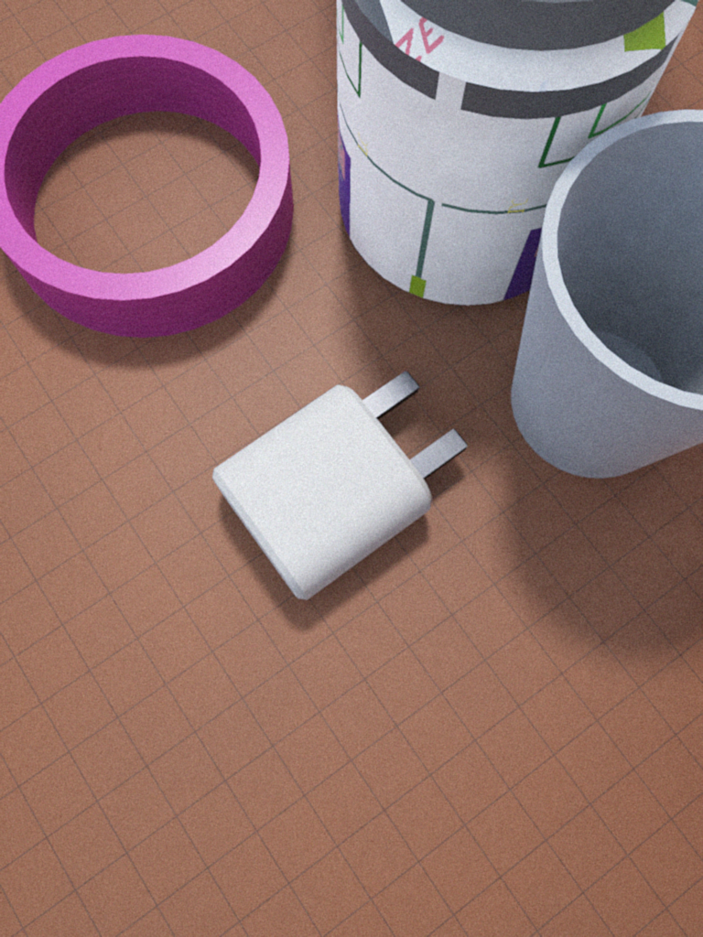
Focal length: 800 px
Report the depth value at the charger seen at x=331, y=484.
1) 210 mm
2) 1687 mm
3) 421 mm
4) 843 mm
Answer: 1
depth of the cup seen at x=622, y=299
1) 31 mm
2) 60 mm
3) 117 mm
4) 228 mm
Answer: 4
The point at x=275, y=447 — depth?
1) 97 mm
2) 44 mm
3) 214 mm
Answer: 3
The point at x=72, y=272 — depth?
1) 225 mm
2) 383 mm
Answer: 1
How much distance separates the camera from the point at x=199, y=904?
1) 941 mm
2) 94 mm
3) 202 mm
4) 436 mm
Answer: 3
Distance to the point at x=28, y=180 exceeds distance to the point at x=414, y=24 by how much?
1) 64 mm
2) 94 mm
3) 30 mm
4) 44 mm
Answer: 2
